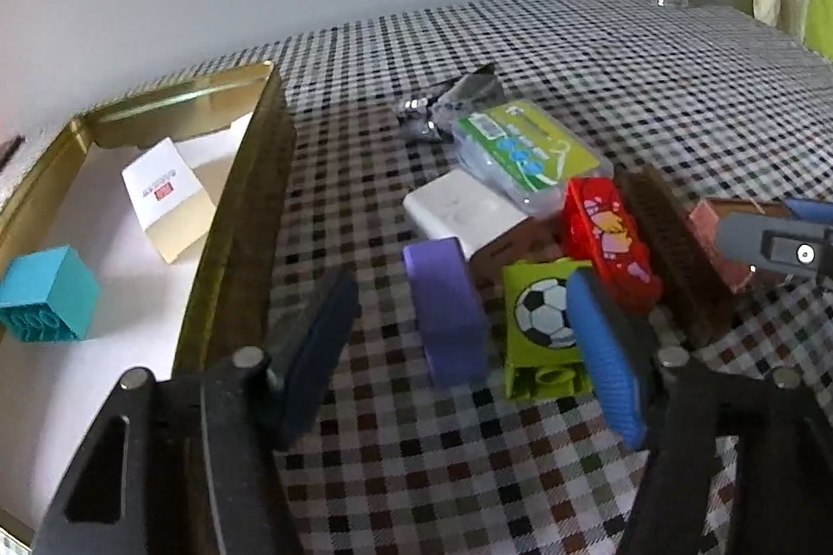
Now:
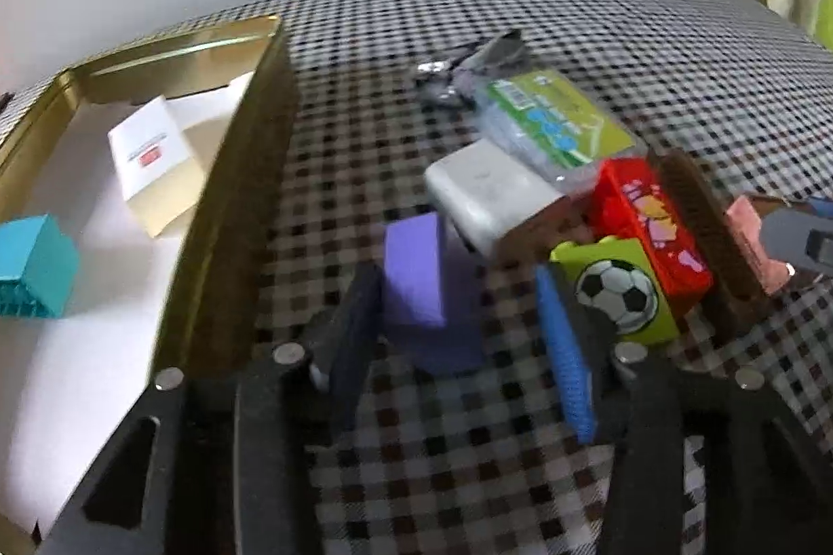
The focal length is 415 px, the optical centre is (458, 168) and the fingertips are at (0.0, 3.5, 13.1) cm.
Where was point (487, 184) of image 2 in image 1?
[457, 210]
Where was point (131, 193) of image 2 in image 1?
[148, 223]
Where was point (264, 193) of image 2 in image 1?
[266, 225]
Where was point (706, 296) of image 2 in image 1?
[664, 304]
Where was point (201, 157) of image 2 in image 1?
[209, 191]
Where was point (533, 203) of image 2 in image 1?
[500, 225]
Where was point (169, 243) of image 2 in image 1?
[184, 270]
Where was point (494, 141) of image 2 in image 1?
[467, 170]
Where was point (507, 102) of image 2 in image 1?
[479, 134]
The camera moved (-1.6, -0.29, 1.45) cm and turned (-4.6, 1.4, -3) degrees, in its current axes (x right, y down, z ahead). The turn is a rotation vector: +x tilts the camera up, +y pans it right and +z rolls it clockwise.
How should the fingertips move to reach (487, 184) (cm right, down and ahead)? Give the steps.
In image 1: (457, 210)
Lens distortion: small
Without the rotation = (457, 210) rotated by (4.6, -1.4, 3) degrees = (446, 176)
Shift in x = 446 − 487 = -41 px
Pixels from centre = 446 − 458 = -12 px
Depth = (focal length × move right − pixels from centre × move ahead) ÷ shift = (415 × (-1.6) − (-12) × 1.45) ÷ (-41) = (-664 − (-17.4)) ÷ (-41) = -646.6 ÷ (-41) = 15.8 cm
Right of the camera = (x − centre x) × depth ÷ focal length = (487 − 458) × 15.8 ÷ 415 = 1.1 cm
Down from the camera = (y − centre y) × depth ÷ focal length = (184 − 168) × 15.8 ÷ 415 = 0.6 cm
From the fingertips = (right, down, depth) − fingertips = (1.1, 0.6, 15.8) − (0.0, 3.5, 13.1) = (1.1, -2.9, 2.7) cm
Between the fingers? no
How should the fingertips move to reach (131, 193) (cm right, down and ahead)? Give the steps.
In image 1: (148, 223)
Lens distortion: too large to triangulate
Depth by eye ≈ 13.8 cm
Right of the camera ≈ -14.1 cm
Down from the camera ≈ 1.0 cm
From the fingertips = (right, down, depth) − fingertips = (-14.1, 1.0, 13.8) − (0.0, 3.5, 13.1) = (-14.1, -2.5, 0.7) cm
Between the fingers? no
